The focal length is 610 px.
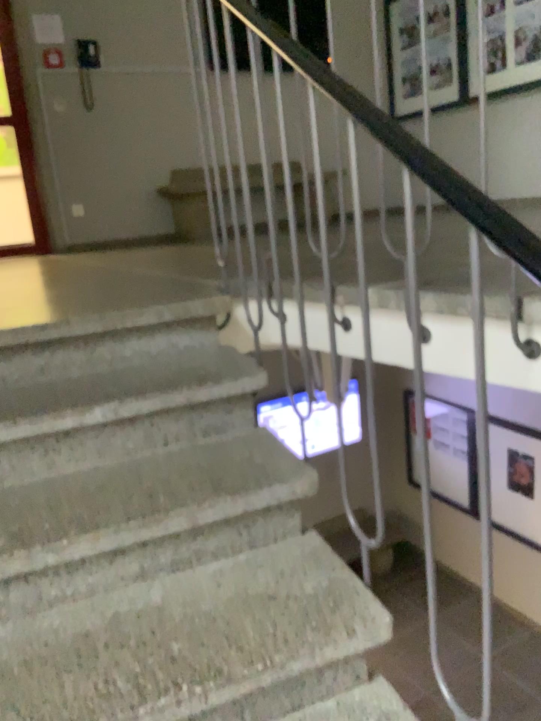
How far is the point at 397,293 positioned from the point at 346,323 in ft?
1.13

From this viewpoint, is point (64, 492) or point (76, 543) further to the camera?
point (64, 492)

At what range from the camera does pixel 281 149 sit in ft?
4.06

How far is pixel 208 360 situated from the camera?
1653 millimetres

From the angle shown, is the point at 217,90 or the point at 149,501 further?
the point at 217,90

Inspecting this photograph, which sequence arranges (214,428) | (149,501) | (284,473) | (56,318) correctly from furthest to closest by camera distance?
(56,318)
(214,428)
(284,473)
(149,501)

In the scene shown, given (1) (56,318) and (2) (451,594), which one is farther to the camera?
(1) (56,318)

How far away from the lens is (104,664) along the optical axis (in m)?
1.05

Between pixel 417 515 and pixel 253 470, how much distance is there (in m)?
0.42

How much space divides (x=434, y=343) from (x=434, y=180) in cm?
62

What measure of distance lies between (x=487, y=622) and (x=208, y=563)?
630mm

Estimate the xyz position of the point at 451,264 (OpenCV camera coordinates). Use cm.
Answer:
(63, -30, 211)

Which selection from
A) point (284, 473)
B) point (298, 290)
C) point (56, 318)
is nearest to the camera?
point (284, 473)

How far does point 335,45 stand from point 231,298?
708mm

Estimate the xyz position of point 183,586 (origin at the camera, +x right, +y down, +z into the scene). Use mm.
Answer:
(-173, 468, 1224)

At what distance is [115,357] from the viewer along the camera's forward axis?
172 centimetres

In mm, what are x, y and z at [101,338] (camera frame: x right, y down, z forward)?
(-481, -42, 1749)

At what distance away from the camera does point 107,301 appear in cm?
201

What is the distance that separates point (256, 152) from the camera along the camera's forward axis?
143cm

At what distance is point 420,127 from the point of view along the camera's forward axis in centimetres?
136

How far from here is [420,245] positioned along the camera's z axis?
2125 millimetres

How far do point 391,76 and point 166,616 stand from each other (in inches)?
48.6

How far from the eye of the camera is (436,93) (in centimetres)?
130
